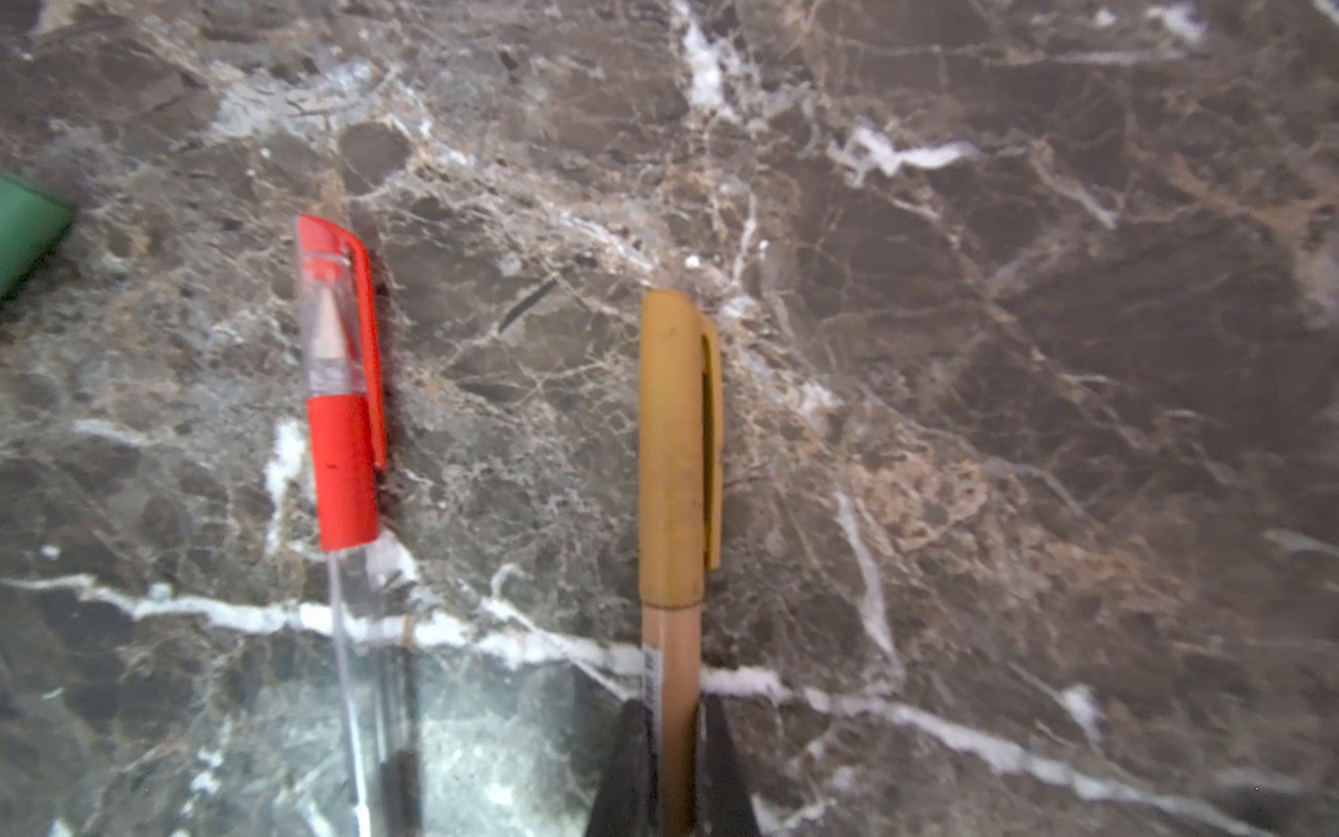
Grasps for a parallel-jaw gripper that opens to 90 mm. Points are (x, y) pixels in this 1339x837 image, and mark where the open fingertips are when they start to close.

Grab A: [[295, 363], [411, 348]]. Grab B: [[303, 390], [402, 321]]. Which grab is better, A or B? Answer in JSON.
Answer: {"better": "A", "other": "slips"}

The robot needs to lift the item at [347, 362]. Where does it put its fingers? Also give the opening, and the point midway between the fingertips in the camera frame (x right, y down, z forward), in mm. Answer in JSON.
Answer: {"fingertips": [[346, 189], [365, 585]], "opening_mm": 82, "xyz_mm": [-68, -7, 103]}

